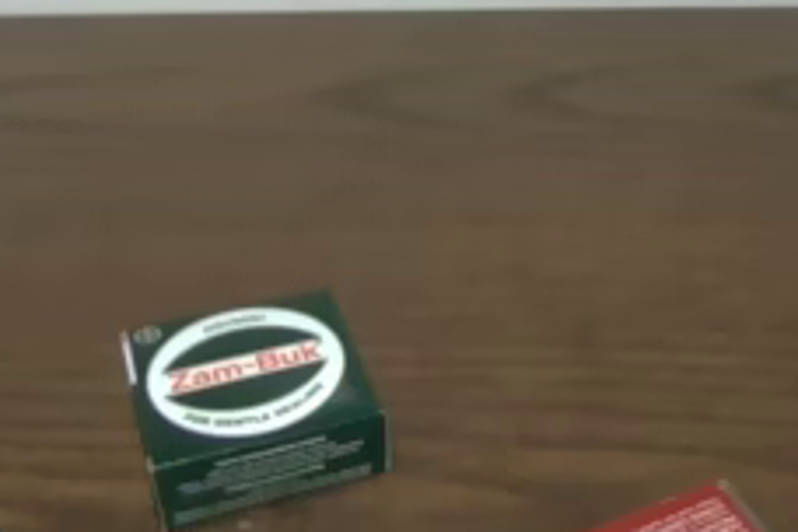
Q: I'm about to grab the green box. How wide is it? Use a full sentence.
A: The green box measures 6.3 cm across.
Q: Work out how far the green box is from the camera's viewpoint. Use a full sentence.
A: In this image, the depth of the green box is roughly 31.3 cm.
